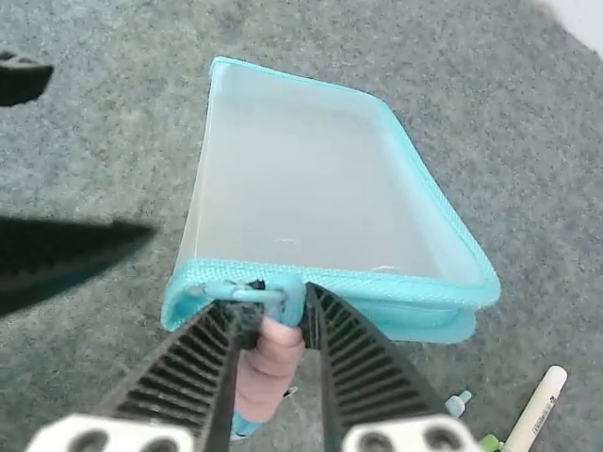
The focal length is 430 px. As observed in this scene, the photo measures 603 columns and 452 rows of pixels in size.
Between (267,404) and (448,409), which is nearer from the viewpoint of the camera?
(448,409)

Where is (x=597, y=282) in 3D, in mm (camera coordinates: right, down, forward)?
(210, 42, 298)

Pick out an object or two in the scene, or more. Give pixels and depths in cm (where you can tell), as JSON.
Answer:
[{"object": "white pen", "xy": [537, 405], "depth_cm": 27.0}, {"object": "pouch", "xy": [301, 179]}]

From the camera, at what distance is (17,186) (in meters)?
0.288

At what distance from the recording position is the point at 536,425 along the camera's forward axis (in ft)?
0.873

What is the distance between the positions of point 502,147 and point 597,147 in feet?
0.251

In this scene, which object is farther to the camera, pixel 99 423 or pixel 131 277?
pixel 131 277

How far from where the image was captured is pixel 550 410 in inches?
10.67

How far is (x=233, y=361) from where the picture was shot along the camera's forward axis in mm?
103

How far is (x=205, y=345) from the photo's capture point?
10.2 cm

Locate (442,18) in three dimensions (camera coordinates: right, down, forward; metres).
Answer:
(0.121, -0.168, 0.356)

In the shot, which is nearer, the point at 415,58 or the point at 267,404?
the point at 267,404

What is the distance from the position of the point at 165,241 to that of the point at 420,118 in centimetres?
20.8

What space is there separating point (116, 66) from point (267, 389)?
28.6cm

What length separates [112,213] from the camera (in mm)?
287

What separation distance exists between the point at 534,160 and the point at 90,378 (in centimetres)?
33.8

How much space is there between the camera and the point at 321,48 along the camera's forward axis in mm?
342

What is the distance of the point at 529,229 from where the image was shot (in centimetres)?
30.6
